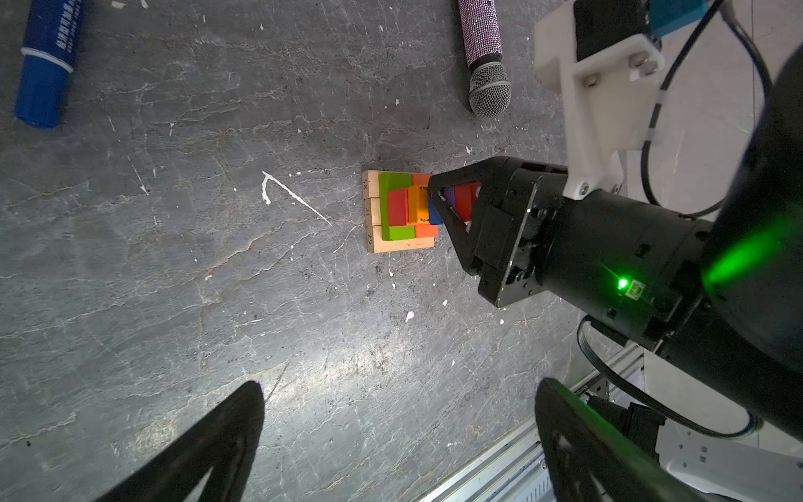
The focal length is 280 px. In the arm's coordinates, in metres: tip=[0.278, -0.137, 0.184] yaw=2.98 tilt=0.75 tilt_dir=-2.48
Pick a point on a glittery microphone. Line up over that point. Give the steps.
Glittery microphone: at (489, 88)
Where the gripper would land: (289, 311)
Offset right in the picture ≈ 0.204 m
Offset up in the picture ≈ 0.222 m
Picture right, in the arm's axes = (cos(yaw), sin(yaw)) = (cos(2.98), sin(2.98)) = (-0.987, 0.161)
Picture up, in the arm's axes = (-sin(yaw), cos(yaw)) = (-0.161, -0.987)
Move = offset right * picture right + offset up * picture up = 0.204 * (-0.987, 0.161) + 0.222 * (-0.161, -0.987) = (-0.237, -0.186) m
Target = tip + move = (0.278, -0.137) + (-0.237, -0.186) = (0.041, -0.323) m
Distance to move = sqrt((-0.237)^2 + (-0.186)^2) = 0.301 m
Lined up before moving (within 0.02 m)? 0.301 >= 0.02, so no
